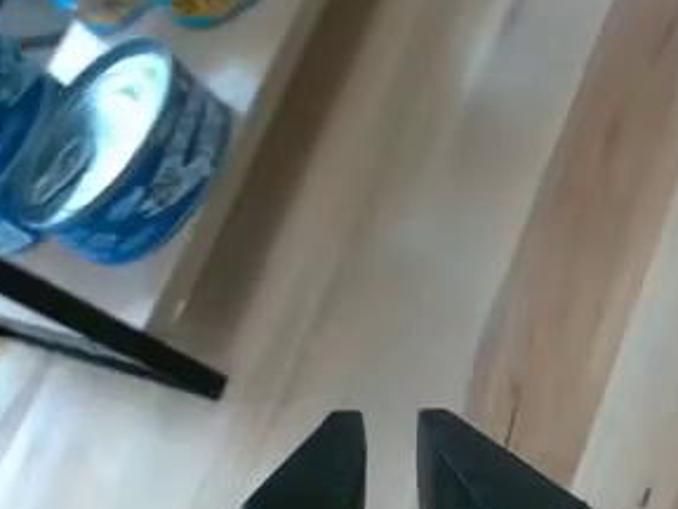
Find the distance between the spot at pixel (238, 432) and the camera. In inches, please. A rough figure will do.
11

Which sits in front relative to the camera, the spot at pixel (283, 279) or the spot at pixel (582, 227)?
spot at pixel (582, 227)

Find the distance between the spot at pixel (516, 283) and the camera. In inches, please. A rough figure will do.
10

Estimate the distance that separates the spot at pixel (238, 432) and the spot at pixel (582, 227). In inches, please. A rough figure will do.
6

